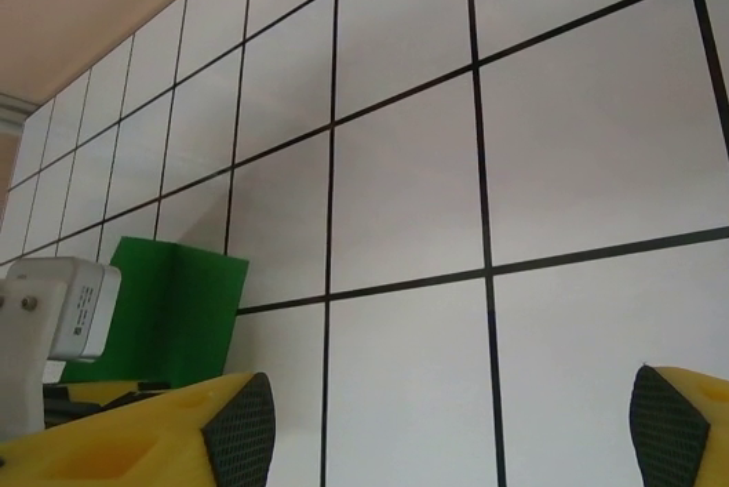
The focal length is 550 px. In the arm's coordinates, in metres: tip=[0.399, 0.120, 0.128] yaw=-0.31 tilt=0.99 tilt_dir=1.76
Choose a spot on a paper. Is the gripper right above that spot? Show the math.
Paper: at (179, 302)
Where the gripper would land: (660, 397)
Gap right in the image ≈ -0.268 m
Gap up in the image ≈ 0.058 m
Image right, in the arm's axes = (cos(yaw), sin(yaw)) = (cos(-0.31), sin(-0.31)) = (0.952, -0.305)
Image up, in the arm's axes = (-sin(yaw), cos(yaw)) = (0.305, 0.952)
Move = gap right * image right + gap up * image up = -0.268 * (0.952, -0.305) + 0.058 * (0.305, 0.952) = (-0.237, 0.137) m
Goal = tip + move = (0.399, 0.120) + (-0.237, 0.137) = (0.162, 0.257) m
Length of the move = sqrt((-0.237)^2 + 0.137^2) = 0.274 m
Lined up (within 0.02 m)? 0.274 >= 0.02, so no
